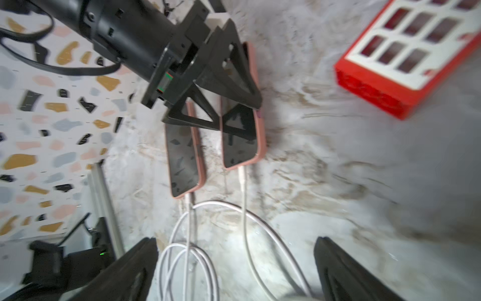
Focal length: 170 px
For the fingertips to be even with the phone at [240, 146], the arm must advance 124 millimeters.
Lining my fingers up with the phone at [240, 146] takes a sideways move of 3 millimeters right.
